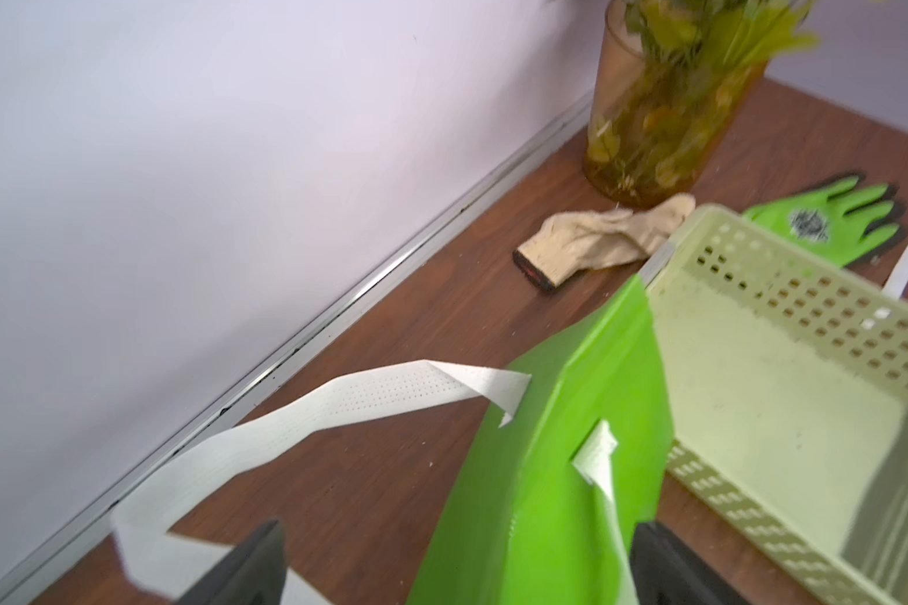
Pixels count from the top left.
Looking down the gripper's axis, the fingertips are behind the beige glove by 371 mm.
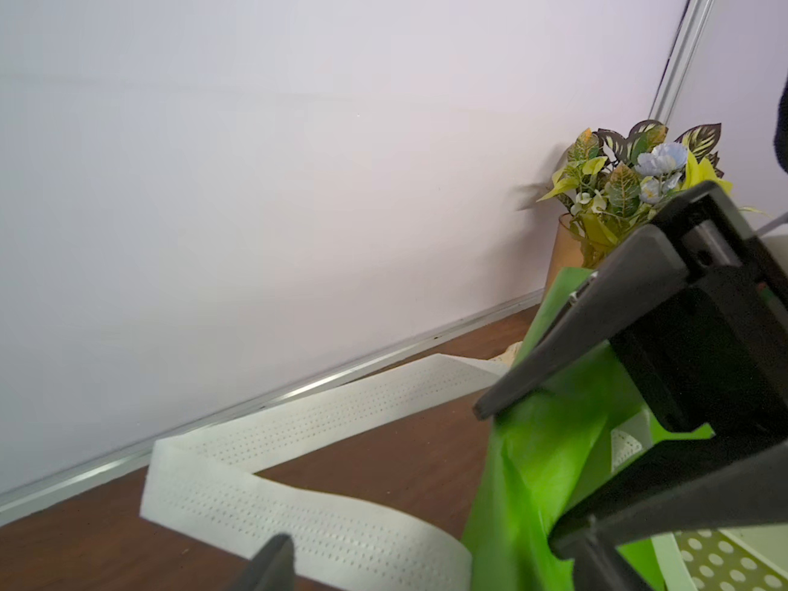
Looking down the gripper's axis, the fingertips are behind the white strap by 10 mm.
